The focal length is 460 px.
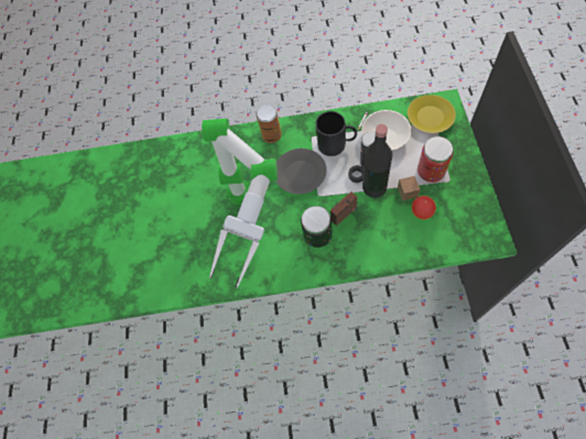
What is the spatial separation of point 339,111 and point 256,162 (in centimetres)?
50.2

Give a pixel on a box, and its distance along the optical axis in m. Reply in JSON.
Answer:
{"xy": [344, 208], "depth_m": 1.312}

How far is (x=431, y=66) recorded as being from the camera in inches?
107.43

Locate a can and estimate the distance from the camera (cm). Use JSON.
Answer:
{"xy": [269, 123], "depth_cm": 142.2}

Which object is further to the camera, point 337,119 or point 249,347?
point 249,347

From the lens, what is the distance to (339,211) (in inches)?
51.52

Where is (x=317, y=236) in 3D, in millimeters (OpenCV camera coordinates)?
(68, 45, 1263)

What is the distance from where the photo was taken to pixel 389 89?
105.80 inches

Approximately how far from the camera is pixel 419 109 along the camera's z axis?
1.510 metres

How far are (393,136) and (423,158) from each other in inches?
7.35

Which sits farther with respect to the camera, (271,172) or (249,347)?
(249,347)

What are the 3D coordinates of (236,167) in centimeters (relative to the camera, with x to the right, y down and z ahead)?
(-16.0, -14.6, 130.5)

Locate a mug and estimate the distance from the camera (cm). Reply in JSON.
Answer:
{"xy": [329, 127], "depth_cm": 147.8}

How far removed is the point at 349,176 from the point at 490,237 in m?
0.448

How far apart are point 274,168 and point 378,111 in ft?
1.666

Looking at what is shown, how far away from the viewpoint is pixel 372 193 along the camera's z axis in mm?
1371

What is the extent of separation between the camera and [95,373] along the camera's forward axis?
85.44 inches

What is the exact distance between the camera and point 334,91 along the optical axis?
2.721m

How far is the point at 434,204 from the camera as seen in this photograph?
51.62 inches

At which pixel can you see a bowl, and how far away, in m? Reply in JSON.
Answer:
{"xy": [394, 124], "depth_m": 1.491}
